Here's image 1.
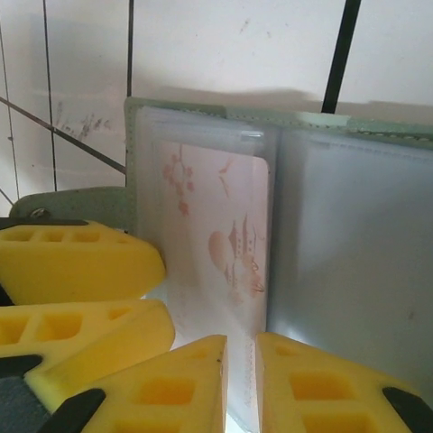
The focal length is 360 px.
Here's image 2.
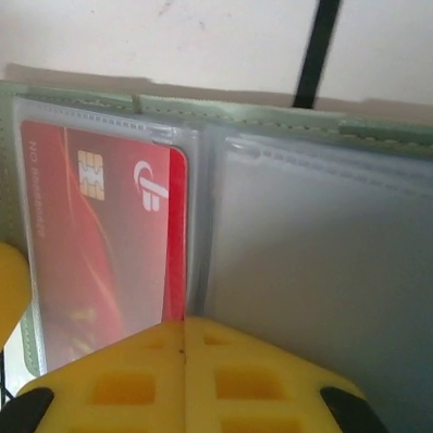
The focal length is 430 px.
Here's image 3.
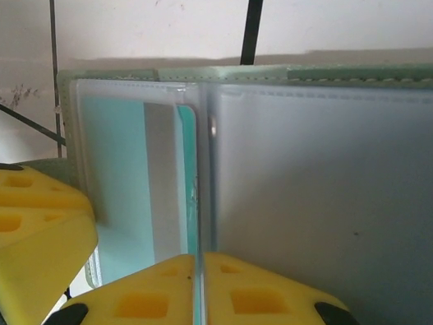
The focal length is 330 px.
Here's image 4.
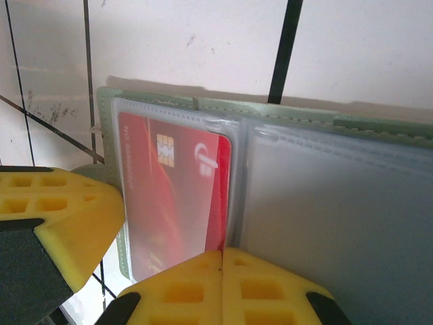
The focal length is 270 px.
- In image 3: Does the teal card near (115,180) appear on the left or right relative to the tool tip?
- Left
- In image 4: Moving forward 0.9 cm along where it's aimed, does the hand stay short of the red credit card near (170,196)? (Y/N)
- Y
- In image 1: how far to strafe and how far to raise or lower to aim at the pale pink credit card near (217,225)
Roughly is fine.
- Left 1 cm and up 2 cm
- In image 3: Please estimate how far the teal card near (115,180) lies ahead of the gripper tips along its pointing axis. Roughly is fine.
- Roughly 4 cm
